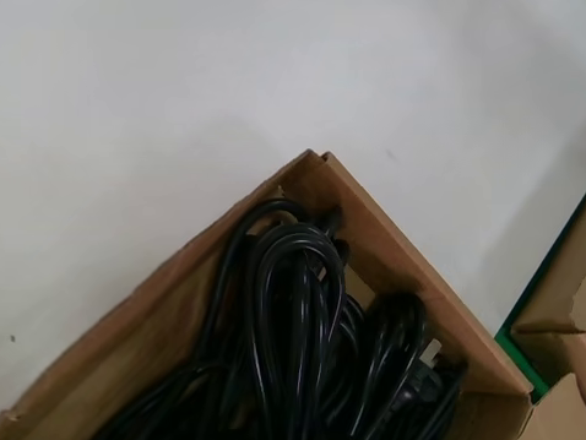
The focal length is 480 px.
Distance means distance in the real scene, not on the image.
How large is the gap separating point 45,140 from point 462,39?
1.052ft

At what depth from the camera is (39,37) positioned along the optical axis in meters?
0.256

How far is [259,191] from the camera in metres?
0.234

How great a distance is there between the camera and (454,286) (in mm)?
335

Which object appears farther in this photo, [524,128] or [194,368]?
[524,128]

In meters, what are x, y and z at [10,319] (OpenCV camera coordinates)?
(-0.135, 0.047, 0.218)

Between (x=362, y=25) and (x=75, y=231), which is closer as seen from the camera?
(x=75, y=231)

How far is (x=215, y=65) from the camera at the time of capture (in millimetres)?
298

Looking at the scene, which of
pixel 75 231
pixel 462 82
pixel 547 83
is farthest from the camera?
pixel 547 83

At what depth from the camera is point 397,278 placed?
275mm

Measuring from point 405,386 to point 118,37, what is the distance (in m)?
0.252

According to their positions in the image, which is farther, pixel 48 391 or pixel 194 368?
pixel 194 368

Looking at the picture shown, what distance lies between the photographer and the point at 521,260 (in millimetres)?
368

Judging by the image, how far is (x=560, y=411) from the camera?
29.3 cm

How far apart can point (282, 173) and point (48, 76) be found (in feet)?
0.453

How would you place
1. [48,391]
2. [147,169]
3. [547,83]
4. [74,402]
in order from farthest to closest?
[547,83]
[147,169]
[74,402]
[48,391]

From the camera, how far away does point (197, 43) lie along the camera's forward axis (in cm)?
29.7

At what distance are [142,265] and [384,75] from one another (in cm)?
21.8

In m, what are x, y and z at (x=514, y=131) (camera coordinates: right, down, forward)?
(0.175, -0.070, 0.398)

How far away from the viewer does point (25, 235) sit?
0.753 feet

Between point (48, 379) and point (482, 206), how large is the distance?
308 millimetres

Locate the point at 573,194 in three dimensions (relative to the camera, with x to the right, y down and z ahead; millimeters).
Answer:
(229, -21, 410)

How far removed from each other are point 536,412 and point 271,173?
0.673ft
